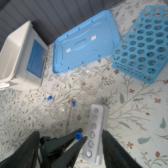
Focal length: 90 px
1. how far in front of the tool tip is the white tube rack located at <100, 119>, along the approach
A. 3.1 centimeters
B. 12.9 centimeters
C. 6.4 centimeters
B
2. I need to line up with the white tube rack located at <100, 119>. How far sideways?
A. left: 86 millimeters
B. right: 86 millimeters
B
